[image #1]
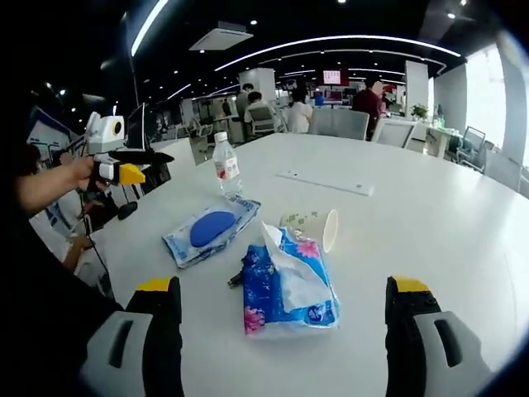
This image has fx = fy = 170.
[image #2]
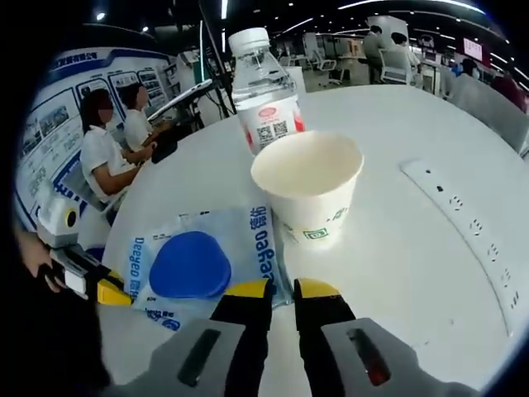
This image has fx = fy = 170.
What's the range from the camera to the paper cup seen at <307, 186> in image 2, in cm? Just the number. 10.0
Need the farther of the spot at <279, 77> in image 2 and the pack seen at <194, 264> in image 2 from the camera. pack seen at <194, 264> in image 2
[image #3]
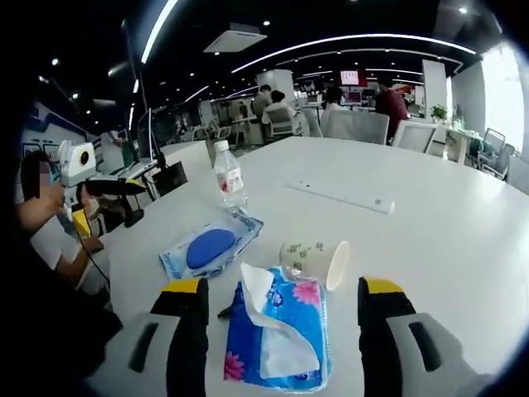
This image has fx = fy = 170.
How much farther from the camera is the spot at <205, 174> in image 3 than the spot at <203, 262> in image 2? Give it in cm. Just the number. 60.3
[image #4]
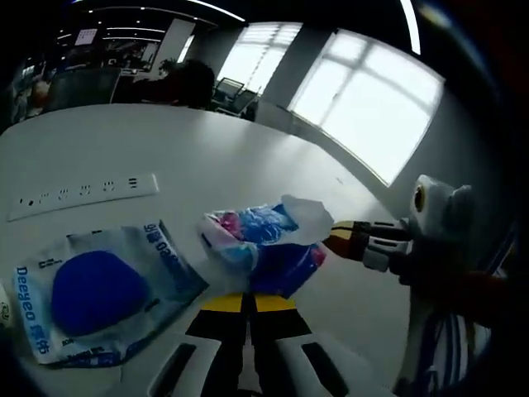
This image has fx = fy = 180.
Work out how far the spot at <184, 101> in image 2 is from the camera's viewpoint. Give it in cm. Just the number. 48.3
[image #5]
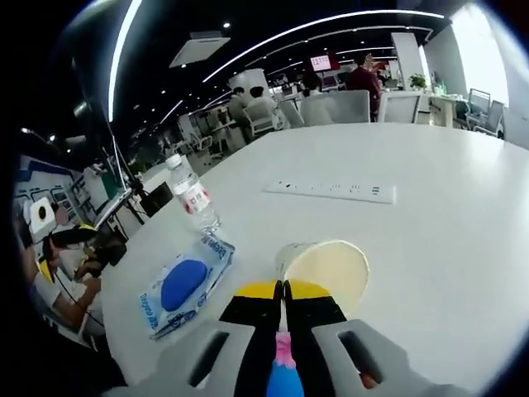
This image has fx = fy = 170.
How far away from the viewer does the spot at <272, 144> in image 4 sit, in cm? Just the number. 60.4
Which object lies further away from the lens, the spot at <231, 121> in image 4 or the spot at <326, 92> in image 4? spot at <326, 92> in image 4
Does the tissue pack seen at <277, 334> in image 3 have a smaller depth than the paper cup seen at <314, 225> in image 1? Yes.
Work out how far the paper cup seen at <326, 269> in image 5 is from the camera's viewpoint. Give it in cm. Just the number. 12.7
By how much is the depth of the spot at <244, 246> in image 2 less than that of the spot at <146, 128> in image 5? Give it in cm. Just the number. 377.0
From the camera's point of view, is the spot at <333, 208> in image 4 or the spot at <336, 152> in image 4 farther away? spot at <336, 152> in image 4
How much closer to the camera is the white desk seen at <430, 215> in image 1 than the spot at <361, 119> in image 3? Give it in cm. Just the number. 62.3
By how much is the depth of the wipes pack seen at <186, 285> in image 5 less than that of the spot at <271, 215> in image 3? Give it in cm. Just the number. 17.3
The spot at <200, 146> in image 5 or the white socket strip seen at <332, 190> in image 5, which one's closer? white socket strip seen at <332, 190> in image 5
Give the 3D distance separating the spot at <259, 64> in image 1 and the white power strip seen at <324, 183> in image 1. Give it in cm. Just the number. 599.1
